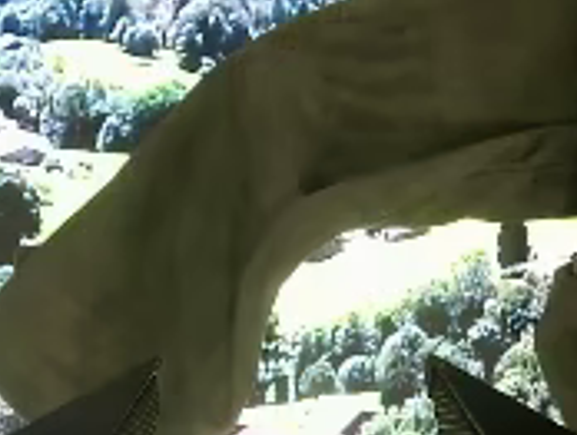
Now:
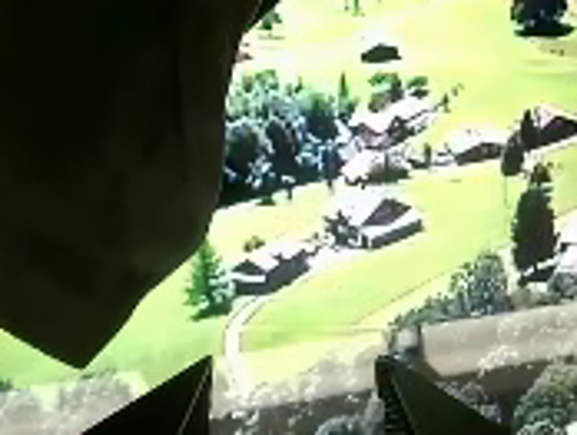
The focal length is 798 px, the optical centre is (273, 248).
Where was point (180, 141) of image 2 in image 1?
[230, 348]
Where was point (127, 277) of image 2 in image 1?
out of view
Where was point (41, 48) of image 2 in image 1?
[142, 275]
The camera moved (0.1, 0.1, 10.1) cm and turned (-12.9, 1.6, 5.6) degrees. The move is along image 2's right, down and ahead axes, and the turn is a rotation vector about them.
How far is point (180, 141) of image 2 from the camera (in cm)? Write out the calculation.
In image 1: (230, 348)
Lens distortion: small
Corrected for the turn = (230, 348) rotated by (12.9, -1.6, -5.6) degrees = (209, 173)
Disparity in y = 173 - 141 = 32 px
Pixels from centre = 173 - 248 = -75 px
Depth = (focal length × move down - pixels from centre × move ahead) / disparity = (798 × 0.1 - (-75) × 10.1) / 32 = (79.8 - (-757.5)) / 32 = 837.3 / 32 = 26.2 cm
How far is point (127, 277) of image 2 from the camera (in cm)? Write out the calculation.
In image 1: out of view, so can't triangulate
Estimated depth ≈ 27.5 cm
